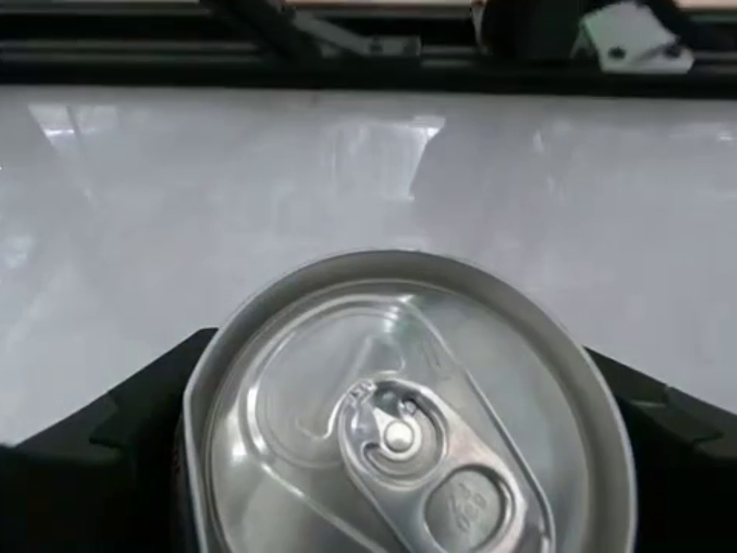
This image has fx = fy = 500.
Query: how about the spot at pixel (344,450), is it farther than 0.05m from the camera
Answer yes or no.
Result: Yes.
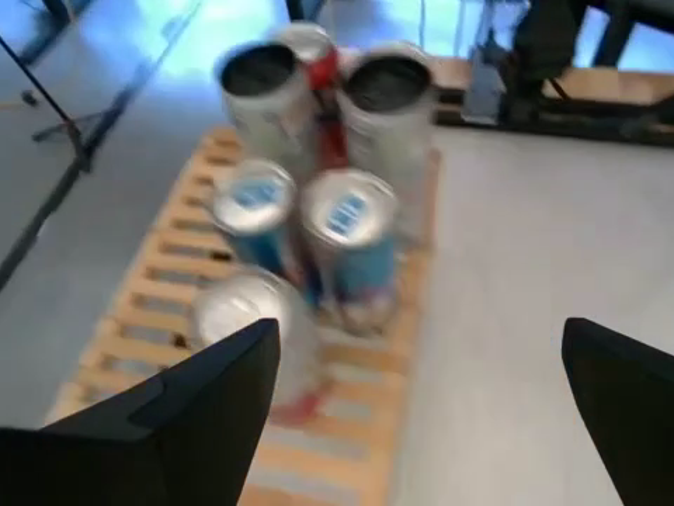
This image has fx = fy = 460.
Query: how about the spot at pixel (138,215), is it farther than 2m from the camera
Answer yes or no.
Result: No.
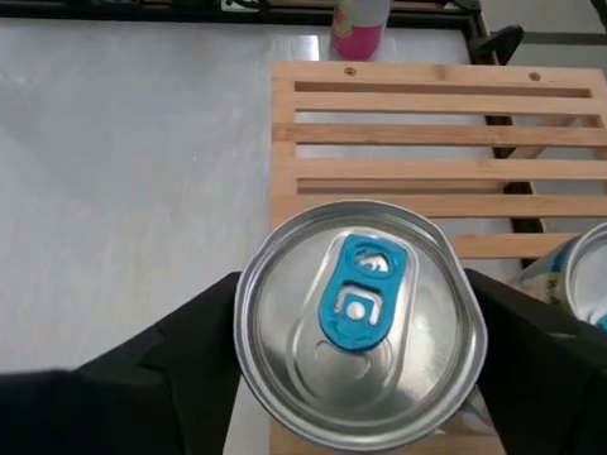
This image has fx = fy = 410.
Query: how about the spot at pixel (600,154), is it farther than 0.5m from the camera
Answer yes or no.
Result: No.
